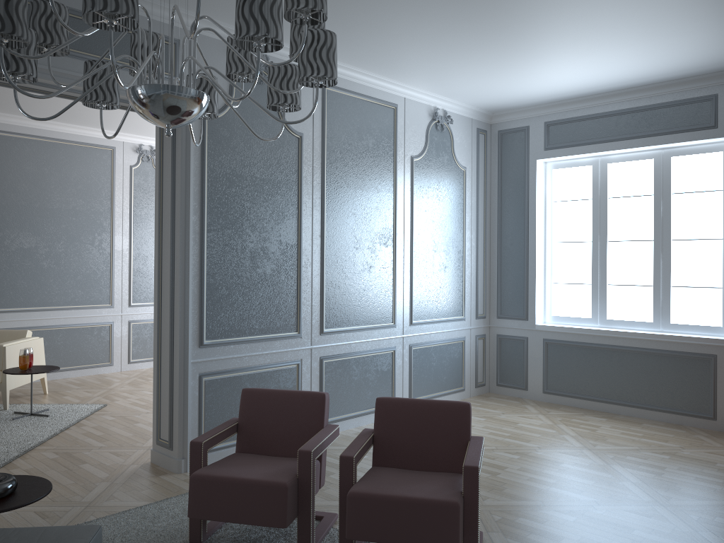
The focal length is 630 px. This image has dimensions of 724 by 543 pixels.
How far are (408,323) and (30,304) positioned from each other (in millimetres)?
4041

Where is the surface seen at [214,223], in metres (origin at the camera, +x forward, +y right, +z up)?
(3.91, -0.92, 0.23)

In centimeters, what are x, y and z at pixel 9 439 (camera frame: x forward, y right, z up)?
(440, -247, -126)

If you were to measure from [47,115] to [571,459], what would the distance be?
5.79m

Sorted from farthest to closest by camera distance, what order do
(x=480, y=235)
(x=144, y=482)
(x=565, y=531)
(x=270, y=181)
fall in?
(x=480, y=235) → (x=270, y=181) → (x=144, y=482) → (x=565, y=531)

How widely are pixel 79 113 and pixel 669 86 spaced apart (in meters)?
5.44

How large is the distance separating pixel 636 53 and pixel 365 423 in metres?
3.36

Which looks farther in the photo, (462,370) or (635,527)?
(462,370)

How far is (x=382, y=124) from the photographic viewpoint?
5.06 m

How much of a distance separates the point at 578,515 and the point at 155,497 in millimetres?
2212

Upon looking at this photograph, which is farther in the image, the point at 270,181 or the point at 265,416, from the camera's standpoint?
the point at 270,181

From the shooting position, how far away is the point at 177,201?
12.4ft

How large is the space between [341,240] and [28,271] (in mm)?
3782

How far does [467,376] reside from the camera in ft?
19.5

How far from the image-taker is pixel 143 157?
7.42 metres

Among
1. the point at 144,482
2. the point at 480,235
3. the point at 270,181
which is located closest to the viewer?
the point at 144,482

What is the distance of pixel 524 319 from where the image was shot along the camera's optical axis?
594 centimetres

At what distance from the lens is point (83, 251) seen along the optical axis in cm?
693

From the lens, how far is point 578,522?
3.07 m

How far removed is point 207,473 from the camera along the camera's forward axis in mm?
2666

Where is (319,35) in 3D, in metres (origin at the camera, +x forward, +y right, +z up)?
(1.79, -0.12, 0.64)

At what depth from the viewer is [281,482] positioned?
2.58 meters

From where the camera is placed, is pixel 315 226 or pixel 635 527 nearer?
pixel 635 527
